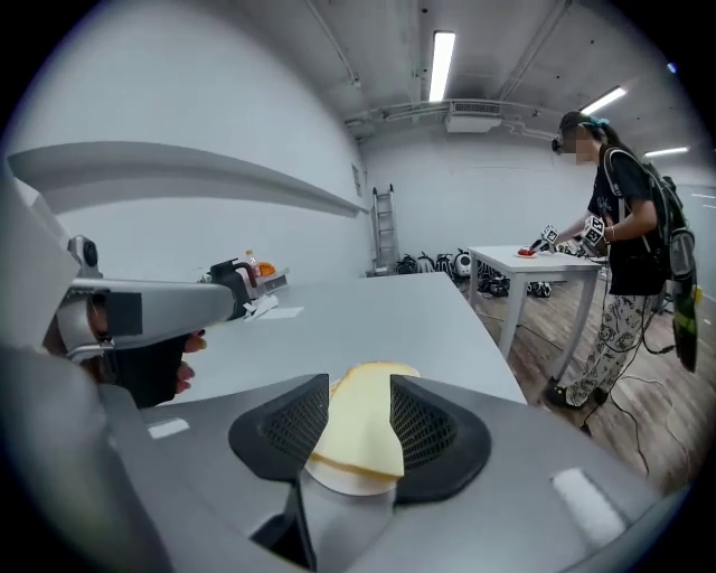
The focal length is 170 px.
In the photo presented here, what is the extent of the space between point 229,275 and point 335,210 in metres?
1.74

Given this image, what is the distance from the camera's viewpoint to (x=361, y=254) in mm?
2790

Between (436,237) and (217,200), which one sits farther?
(436,237)

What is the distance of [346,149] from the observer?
2138mm

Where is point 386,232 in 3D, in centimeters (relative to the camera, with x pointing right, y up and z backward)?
(56.2, 115.9, -325.9)

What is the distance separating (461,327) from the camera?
31.2 centimetres

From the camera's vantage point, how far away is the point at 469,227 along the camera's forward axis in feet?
9.14

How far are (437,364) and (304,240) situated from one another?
4.640ft

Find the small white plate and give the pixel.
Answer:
[348,484]

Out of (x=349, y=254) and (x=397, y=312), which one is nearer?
(x=397, y=312)

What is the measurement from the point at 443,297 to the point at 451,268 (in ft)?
8.35

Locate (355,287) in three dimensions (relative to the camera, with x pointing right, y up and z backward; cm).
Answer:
(-1.3, 1.3, -69.6)

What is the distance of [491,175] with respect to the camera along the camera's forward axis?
235.6cm

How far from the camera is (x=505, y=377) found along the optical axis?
0.18 m

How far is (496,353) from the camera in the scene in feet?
0.73

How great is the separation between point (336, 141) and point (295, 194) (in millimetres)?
1273

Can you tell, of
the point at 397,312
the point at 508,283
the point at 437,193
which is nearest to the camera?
the point at 397,312

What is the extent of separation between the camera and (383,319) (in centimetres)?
40.5
